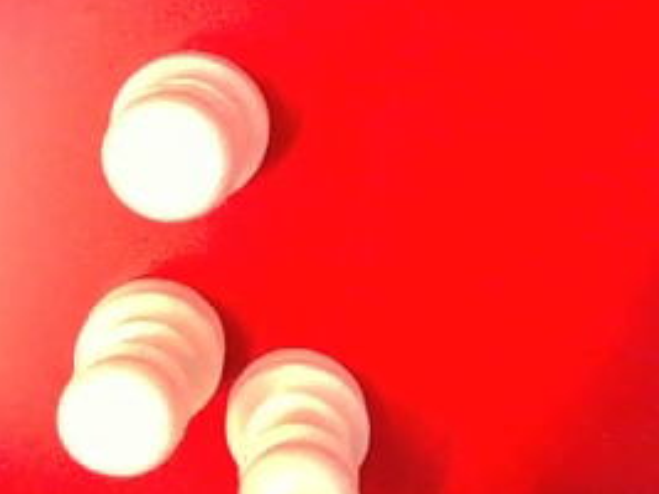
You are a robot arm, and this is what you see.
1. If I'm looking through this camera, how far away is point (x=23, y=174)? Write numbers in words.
eleven centimetres
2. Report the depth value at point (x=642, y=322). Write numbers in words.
twelve centimetres
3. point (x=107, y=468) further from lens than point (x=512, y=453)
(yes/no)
no
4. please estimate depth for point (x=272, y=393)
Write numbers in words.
eleven centimetres
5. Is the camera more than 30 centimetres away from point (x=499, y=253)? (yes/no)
no
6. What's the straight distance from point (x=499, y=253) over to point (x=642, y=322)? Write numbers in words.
two centimetres
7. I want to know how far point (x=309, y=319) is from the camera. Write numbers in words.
twelve centimetres
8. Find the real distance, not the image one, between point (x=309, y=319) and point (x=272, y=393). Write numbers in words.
one centimetre
